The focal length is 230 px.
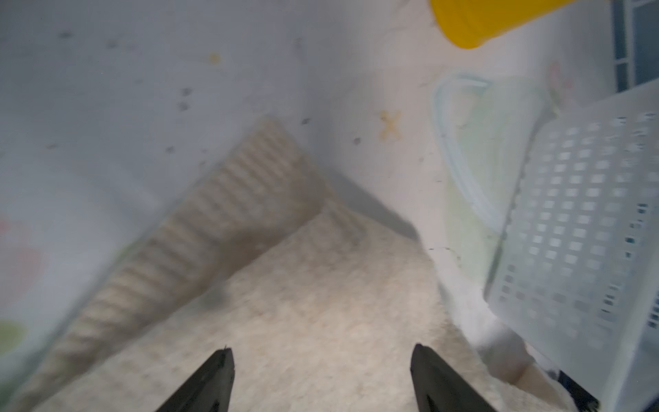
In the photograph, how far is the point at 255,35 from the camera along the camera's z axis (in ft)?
0.38

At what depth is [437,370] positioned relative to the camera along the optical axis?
0.244 feet

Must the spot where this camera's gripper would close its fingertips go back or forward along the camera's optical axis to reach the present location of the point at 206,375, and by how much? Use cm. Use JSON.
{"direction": "back", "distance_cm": 2.0}

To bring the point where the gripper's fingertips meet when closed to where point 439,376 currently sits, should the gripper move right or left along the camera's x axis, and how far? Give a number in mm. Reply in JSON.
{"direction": "right", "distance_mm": 37}

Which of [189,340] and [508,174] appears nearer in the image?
[189,340]

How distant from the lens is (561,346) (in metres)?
0.18

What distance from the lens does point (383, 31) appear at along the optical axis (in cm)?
14.6

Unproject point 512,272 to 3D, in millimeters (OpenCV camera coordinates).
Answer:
(182, 49, 221)

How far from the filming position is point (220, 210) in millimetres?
121

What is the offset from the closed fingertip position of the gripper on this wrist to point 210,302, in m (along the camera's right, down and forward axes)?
(-0.061, -0.007, 0.031)

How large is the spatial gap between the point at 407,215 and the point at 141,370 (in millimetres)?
186

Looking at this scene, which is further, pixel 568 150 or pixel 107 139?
pixel 568 150

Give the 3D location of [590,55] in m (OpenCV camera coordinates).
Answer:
(0.309, -0.177, 0.268)

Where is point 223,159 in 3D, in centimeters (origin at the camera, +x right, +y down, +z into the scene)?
(-5.1, -2.8, 11.8)

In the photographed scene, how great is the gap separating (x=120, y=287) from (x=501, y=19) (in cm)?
25.4

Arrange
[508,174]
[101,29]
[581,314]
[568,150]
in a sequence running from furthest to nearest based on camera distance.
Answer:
[508,174]
[568,150]
[581,314]
[101,29]

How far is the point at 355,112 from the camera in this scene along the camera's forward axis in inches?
5.78

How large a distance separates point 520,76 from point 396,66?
0.502 feet

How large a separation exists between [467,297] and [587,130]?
16.9 cm

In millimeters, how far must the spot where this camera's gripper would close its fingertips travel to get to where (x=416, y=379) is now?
37

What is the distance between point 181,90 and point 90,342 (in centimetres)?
11.6

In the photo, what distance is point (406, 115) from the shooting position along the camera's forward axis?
16.5 centimetres

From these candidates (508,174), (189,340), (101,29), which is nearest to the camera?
(101,29)

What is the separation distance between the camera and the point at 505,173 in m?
0.23

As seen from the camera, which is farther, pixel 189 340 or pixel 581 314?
pixel 581 314

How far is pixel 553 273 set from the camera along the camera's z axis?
0.19 meters

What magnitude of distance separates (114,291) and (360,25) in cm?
18.6
